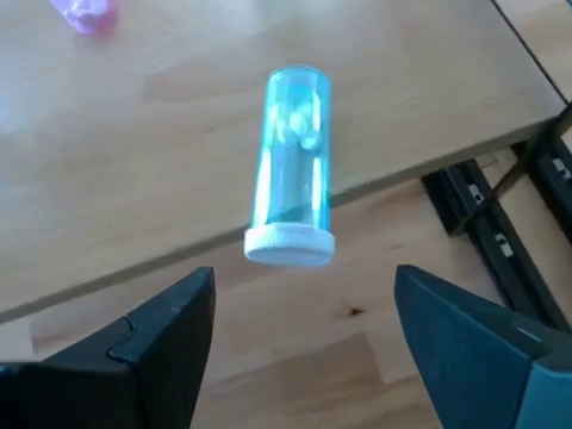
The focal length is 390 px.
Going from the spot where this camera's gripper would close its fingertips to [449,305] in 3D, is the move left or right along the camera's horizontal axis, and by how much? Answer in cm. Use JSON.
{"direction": "right", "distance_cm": 2.7}

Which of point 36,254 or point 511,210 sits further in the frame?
point 511,210

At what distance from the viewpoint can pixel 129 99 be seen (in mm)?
162

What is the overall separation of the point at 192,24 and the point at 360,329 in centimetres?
20.6

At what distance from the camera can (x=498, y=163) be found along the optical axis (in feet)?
0.869

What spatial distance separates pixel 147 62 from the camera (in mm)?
168

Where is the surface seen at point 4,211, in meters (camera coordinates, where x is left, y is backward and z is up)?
(0.117, -0.155, 0.001)

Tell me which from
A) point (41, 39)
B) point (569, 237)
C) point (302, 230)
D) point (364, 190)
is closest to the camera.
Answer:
point (302, 230)

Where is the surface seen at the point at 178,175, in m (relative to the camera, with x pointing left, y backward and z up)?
(0.041, -0.146, 0.015)

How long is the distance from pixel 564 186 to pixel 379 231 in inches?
4.65

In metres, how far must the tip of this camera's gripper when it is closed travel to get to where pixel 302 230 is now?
0.015

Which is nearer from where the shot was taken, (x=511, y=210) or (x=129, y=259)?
(x=129, y=259)

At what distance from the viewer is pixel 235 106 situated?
0.497 feet

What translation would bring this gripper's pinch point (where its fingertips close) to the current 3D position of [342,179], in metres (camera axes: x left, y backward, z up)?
(-0.012, -0.025, 0.031)

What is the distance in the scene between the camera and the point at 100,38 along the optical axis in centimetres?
18.1

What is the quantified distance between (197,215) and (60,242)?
5.6 cm

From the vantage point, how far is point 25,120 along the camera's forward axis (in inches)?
6.68

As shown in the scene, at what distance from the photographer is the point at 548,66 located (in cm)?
29.4

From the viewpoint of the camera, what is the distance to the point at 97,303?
0.299 meters

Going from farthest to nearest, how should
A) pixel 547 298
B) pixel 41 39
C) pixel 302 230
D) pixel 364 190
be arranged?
1. pixel 547 298
2. pixel 41 39
3. pixel 364 190
4. pixel 302 230

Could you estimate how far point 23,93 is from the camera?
0.177 m

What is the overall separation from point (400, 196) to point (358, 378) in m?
0.130

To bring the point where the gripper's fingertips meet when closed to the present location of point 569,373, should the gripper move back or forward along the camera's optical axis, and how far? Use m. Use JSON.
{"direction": "back", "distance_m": 0.054}

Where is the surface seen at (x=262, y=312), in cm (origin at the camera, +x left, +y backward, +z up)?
(1.7, -27.4, -7.0)

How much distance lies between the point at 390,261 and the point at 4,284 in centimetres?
22.0

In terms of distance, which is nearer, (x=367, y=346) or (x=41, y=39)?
(x=41, y=39)

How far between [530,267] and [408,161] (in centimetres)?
16.0
